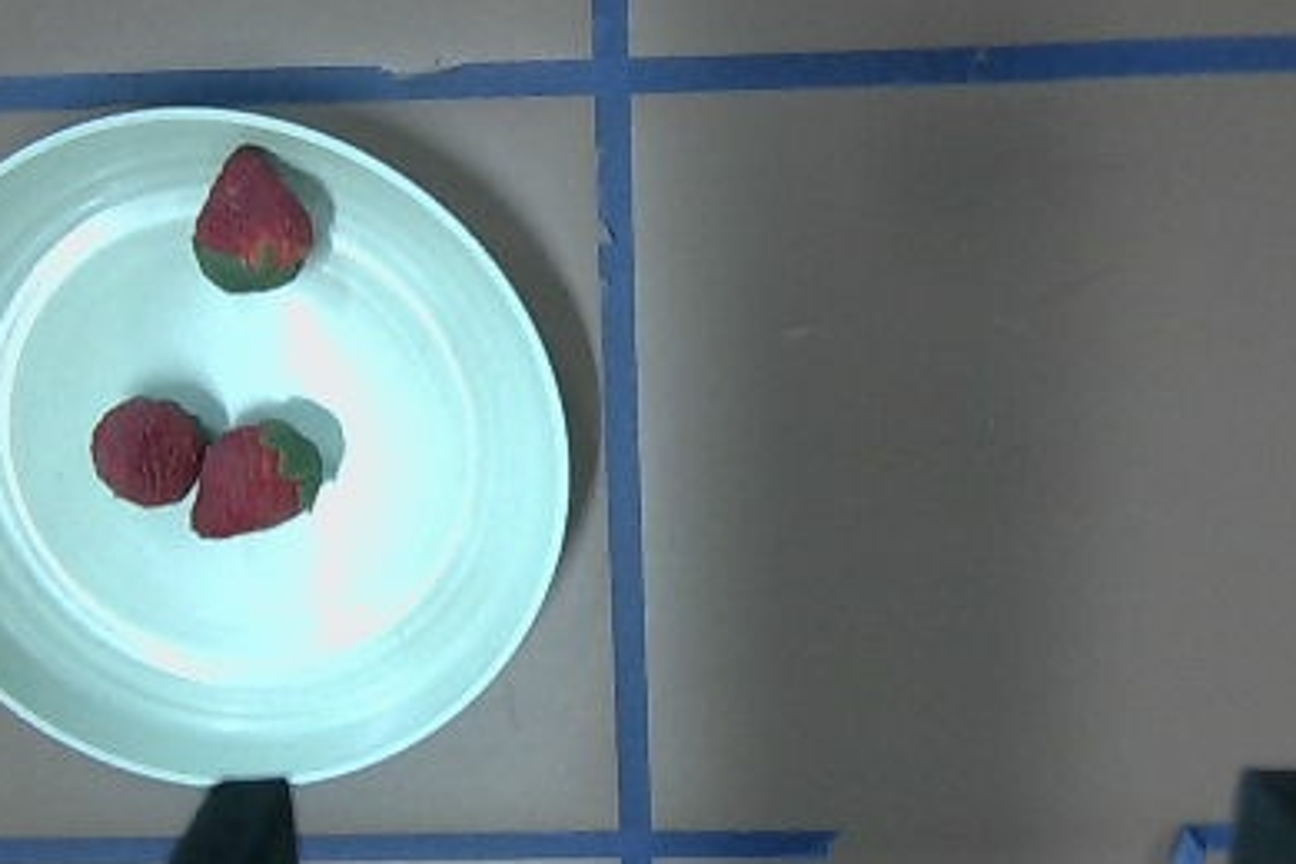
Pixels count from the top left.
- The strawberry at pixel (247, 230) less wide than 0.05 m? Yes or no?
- yes
